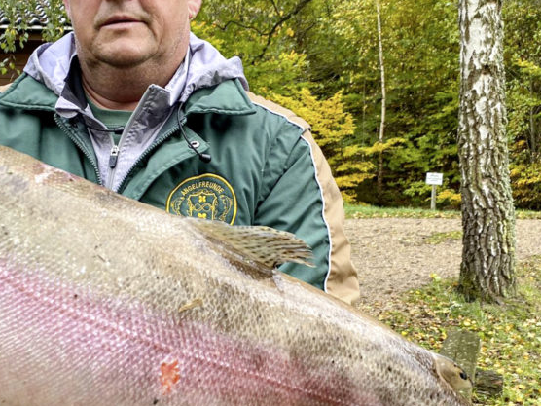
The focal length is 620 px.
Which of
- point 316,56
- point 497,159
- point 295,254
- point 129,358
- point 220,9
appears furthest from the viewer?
point 316,56

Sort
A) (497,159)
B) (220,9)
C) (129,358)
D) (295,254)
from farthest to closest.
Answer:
(220,9) → (497,159) → (295,254) → (129,358)

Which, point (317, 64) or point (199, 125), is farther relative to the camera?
point (317, 64)

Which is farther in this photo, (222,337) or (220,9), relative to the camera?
(220,9)

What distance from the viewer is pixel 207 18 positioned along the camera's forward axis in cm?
1005

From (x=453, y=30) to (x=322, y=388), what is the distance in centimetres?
2148

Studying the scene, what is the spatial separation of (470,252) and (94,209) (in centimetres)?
736

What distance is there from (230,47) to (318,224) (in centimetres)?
897

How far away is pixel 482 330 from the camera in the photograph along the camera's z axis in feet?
25.0

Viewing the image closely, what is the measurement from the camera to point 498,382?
6.04 metres

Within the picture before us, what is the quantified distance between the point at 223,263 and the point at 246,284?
0.09 metres

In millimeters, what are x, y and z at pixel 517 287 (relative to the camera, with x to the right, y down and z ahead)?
(3164, 1117, 8443)

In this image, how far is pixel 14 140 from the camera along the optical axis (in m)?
1.96

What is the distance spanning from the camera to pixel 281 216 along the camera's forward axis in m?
2.07

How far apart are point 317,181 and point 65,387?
3.50ft

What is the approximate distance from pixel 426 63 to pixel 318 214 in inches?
964

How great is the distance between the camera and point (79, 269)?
1518mm

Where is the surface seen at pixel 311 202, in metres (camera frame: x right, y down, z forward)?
(0.13, 0.00, 2.08)

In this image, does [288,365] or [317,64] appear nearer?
[288,365]

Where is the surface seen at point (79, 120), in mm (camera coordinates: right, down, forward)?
(-635, -274, 2025)

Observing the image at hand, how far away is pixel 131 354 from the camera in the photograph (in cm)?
150

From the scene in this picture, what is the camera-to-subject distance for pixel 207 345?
1568 mm

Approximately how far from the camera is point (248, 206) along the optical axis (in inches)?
81.1
